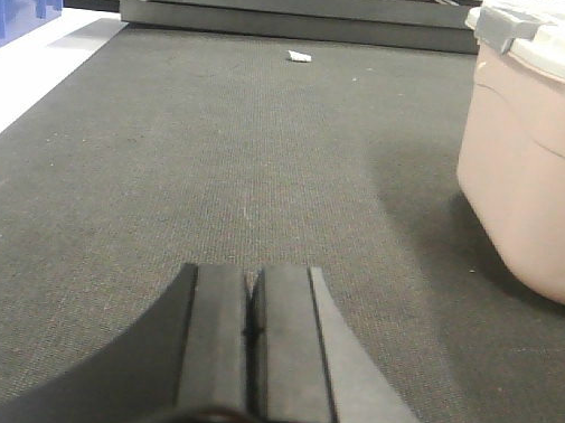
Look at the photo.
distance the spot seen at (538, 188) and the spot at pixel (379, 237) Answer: ~4.4 in
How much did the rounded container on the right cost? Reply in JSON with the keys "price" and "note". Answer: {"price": null, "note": "The photo doesn't show what the container cost."}
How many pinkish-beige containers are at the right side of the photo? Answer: There is one pinkish-beige container at the right side.
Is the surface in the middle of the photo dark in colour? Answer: Yes, it's dark grey.
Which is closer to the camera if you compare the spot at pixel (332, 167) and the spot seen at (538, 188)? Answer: The closer one is the spot seen at (538, 188).
